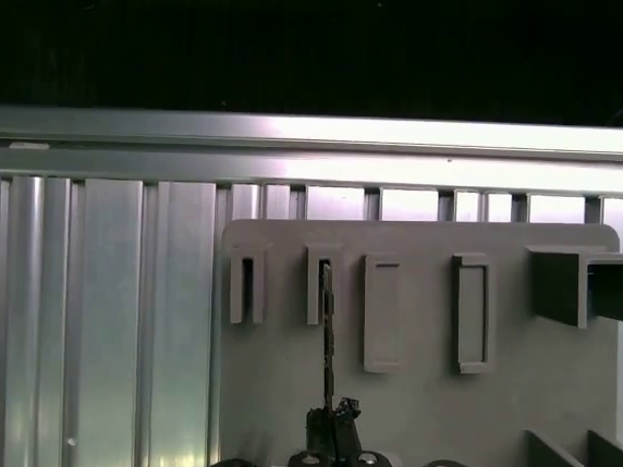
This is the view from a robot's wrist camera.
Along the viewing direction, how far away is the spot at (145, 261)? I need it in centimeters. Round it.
~23 cm

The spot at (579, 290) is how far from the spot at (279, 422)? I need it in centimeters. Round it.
~16 cm

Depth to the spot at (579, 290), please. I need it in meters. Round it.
~0.19 m

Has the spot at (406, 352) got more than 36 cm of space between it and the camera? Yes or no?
no

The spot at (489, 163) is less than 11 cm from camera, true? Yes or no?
no

